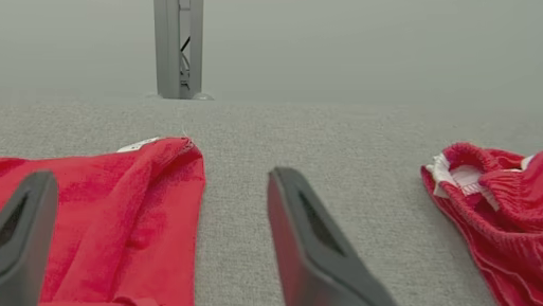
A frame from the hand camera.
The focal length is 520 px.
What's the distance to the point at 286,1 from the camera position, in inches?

28.2 inches

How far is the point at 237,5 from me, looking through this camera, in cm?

71.7 centimeters

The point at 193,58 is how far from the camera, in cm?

75.3 centimeters

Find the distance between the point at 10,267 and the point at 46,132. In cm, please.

33.2 centimeters

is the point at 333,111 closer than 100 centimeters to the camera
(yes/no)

Yes

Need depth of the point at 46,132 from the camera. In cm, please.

37.5 centimeters

